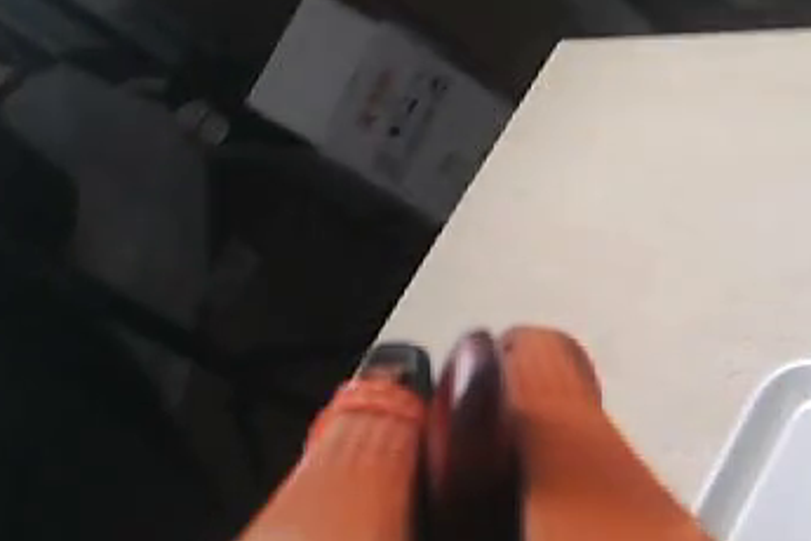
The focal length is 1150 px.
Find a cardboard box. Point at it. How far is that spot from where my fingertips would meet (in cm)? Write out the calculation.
Where the fingertips would meet: pixel (467, 441), depth ≈ 12.0 cm
Cardboard box: pixel (349, 81), depth ≈ 156.8 cm
Forward = object depth - fingertip depth = 156.8 - 12.0 = 144.8 cm
Right of the fingertips ≈ -14.2 cm
Down from the fingertips ≈ -8.0 cm
Total distance = √(forward² + right² + down²) = √(144.8² + (-14.2)² + (-8.0)²) = 145.7 cm
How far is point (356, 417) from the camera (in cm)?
10.0
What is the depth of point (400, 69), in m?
1.61
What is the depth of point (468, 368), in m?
0.10
